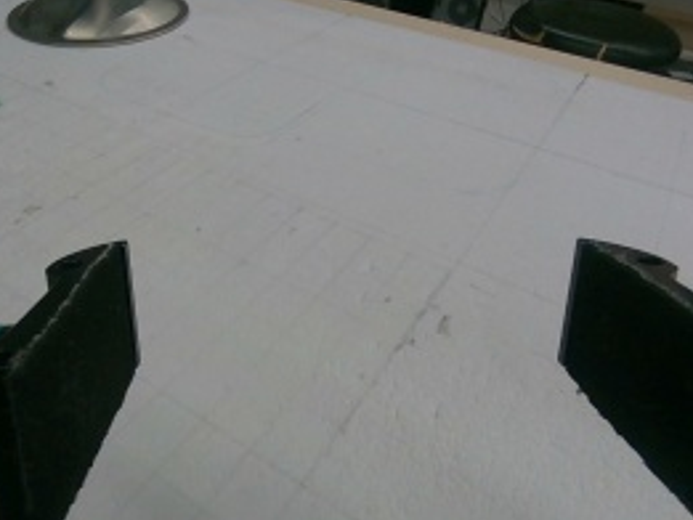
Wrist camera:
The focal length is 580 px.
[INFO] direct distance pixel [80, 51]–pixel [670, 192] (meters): 0.397
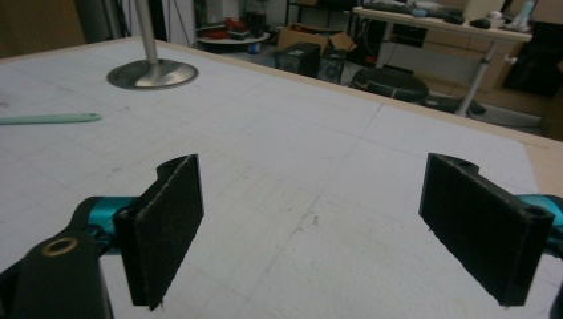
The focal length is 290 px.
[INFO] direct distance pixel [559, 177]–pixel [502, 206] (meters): 0.375
